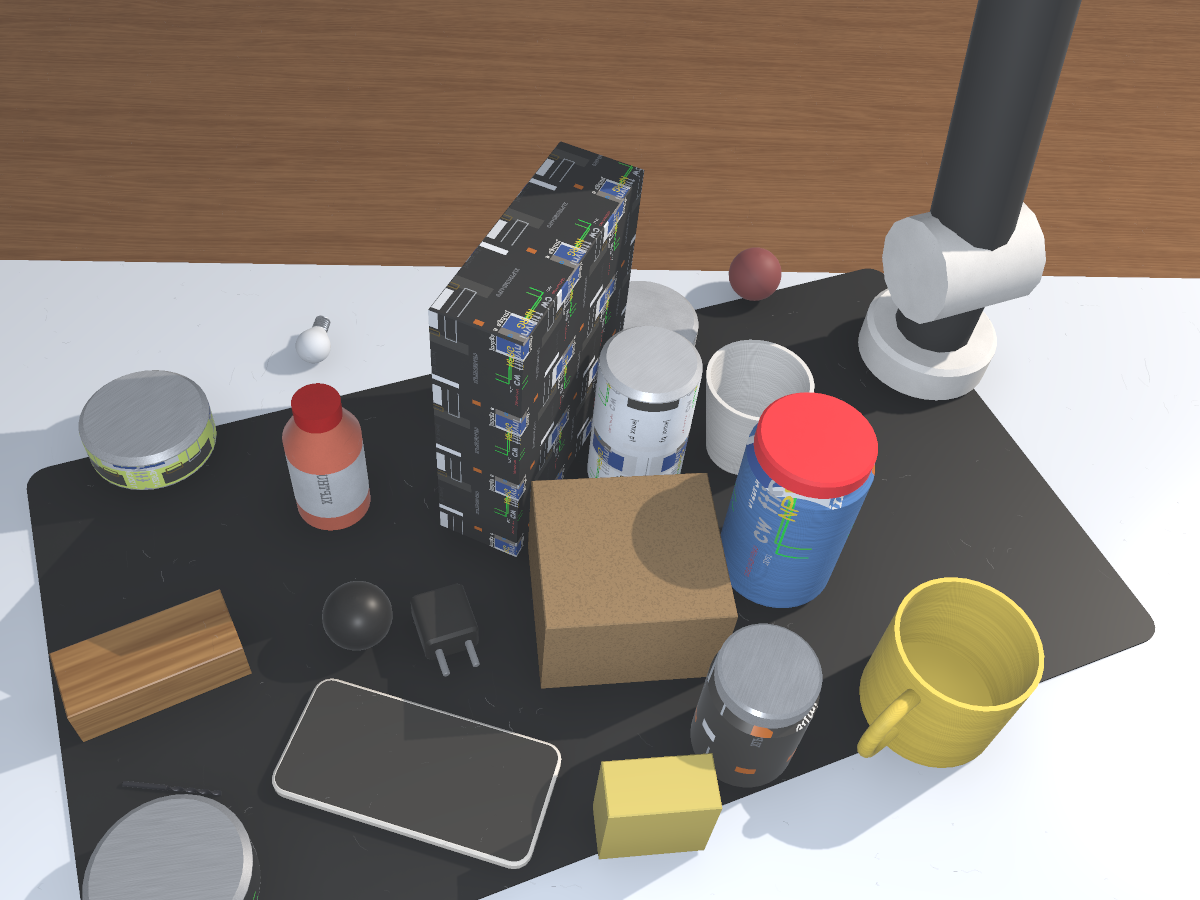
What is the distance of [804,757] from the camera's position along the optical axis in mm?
692

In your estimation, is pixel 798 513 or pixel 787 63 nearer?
pixel 798 513

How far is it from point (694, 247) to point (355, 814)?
158.9 centimetres

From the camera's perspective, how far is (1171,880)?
665 mm

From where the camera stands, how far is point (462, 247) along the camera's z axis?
2.041 metres

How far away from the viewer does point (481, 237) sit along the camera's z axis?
6.764 feet

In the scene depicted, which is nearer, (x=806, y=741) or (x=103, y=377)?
(x=806, y=741)

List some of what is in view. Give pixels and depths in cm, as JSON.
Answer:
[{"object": "mug", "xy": [959, 663], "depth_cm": 73.6}, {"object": "jar", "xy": [756, 704], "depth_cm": 60.6}]

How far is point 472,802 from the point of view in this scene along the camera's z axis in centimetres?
65.1

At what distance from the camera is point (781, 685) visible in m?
0.615

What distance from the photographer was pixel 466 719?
0.682 meters

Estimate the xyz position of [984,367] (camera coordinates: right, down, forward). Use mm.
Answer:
(294, -63, 869)

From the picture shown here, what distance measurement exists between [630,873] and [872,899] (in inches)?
5.45

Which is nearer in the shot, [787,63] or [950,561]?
[950,561]

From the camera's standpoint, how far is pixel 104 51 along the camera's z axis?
2319 mm

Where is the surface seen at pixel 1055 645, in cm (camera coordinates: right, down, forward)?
(30.3, 13.0, 75.5)

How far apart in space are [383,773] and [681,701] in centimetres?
18.6

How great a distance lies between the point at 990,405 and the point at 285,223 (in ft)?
4.908
